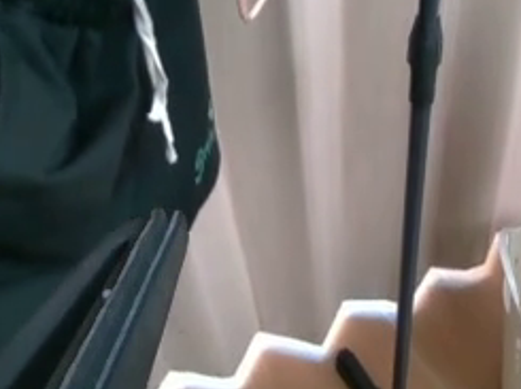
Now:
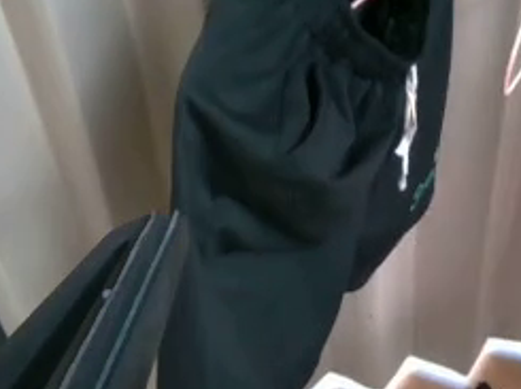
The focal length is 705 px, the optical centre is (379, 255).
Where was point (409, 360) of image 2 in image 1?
[257, 337]
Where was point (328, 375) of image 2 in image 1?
[169, 375]
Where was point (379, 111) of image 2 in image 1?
[105, 67]
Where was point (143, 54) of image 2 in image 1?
out of view
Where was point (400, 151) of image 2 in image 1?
[156, 115]
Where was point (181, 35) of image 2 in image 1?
out of view
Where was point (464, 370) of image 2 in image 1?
[319, 339]
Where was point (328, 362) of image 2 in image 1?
[165, 362]
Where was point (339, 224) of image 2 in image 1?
[85, 229]
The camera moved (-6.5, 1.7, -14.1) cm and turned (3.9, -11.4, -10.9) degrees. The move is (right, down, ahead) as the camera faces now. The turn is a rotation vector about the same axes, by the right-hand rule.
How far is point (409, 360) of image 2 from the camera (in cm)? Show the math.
In image 1: (257, 337)
Lens distortion: small
Corrected for the turn = (257, 337) rotated by (-3.9, 11.4, 10.9) degrees = (380, 373)
Parallax in x = 380 - 409 = -29 px
Pixels from centre = 380 - 379 = 1 px
Depth = (focal length · move right - pixels from centre · move ahead) / parallax = (705 · (-6.5) - 1 · (-14.1)) / (-29) = (-4582.5 - (-14.1)) / (-29) = -4568.4 / (-29) = 157.5 cm
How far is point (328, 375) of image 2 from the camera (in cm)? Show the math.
In image 1: (169, 375)
Lens distortion: small
Corrected for the turn = (169, 375) rotated by (-3.9, 11.4, 10.9) degrees = (290, 391)
Parallax in x = 290 - 328 = -38 px
Pixels from centre = 290 - 379 = -89 px
Depth = (focal length · move right - pixels from centre · move ahead) / parallax = (705 · (-6.5) - (-89) · (-14.1)) / (-38) = (-4582.5 - 1254.9) / (-38) = -5837.4 / (-38) = 153.6 cm
